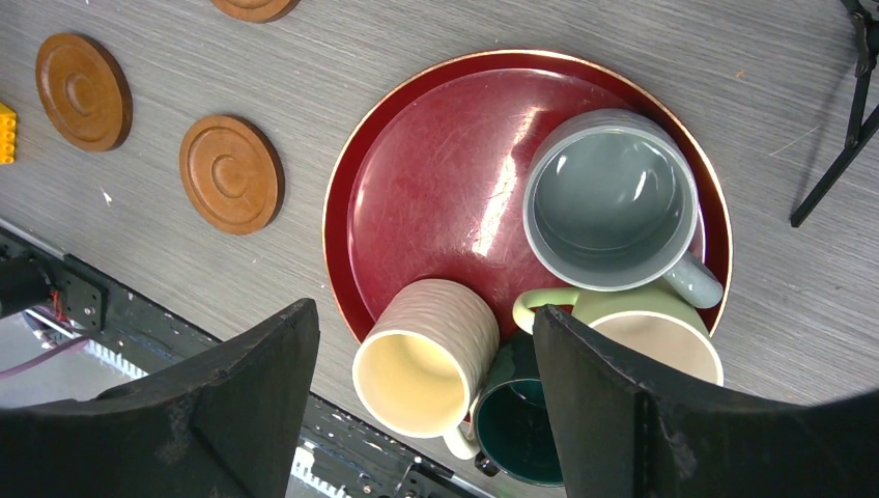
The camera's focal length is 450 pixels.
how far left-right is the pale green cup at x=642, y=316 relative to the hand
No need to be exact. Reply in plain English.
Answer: 122 mm right, more or less.
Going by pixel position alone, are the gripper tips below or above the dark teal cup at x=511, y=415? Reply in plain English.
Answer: The gripper tips appear above the dark teal cup at x=511, y=415 in the photo.
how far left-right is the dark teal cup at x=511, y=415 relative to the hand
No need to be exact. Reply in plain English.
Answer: 66 mm right, more or less.
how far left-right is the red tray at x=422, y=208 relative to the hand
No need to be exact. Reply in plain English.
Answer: 6 mm left, more or less.
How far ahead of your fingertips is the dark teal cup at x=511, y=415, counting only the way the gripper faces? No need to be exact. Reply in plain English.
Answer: Roughly 50 mm ahead of the tips.
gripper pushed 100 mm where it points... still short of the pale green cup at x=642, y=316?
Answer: No.
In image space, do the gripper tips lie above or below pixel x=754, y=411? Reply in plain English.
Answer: In the 2D image, the gripper tips are above pixel x=754, y=411.
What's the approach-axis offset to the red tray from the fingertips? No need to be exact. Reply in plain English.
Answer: Estimated 182 mm.
